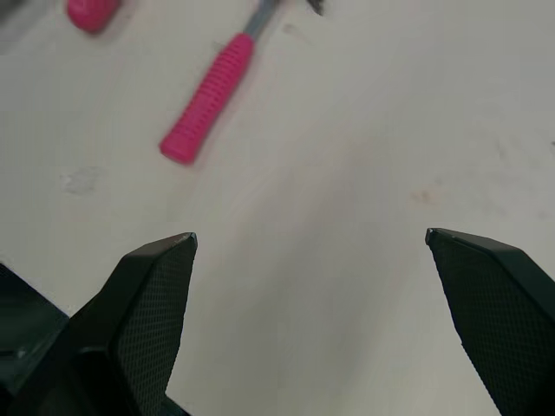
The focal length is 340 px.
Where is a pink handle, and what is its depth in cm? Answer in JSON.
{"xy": [182, 143], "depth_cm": 22.1}
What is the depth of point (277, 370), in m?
0.199
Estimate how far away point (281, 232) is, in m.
0.223
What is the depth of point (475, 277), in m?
0.077
